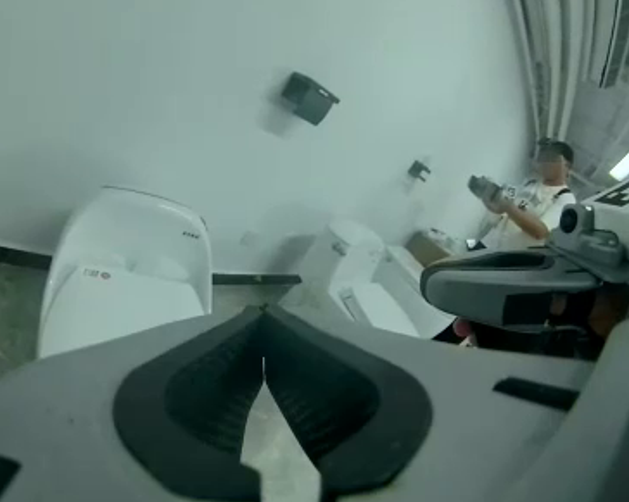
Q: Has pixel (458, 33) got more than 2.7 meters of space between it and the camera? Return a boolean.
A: False
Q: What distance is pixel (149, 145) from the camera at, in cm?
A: ~66.8 centimeters
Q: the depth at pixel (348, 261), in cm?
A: ~125.8 centimeters
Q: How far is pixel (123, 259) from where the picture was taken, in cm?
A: ~57.8 centimeters
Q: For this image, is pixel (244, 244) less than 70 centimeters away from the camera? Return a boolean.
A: False
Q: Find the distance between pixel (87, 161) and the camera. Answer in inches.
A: ~22.8 inches
